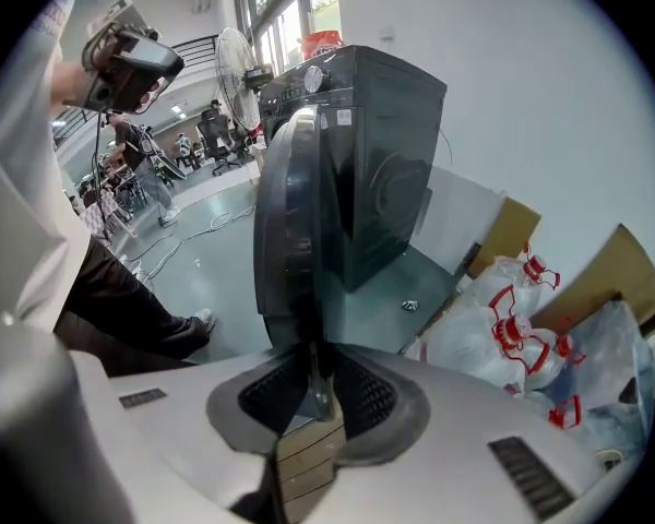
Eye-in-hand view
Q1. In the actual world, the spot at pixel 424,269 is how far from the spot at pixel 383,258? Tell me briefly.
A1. Straight line: 28 cm.

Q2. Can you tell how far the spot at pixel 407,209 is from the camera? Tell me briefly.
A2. About 63 cm from the camera.

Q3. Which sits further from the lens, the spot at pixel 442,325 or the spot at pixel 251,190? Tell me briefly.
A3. I think the spot at pixel 251,190.

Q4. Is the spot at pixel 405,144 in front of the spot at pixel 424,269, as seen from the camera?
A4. yes

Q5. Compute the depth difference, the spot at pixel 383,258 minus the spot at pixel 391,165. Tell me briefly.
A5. 35 cm.

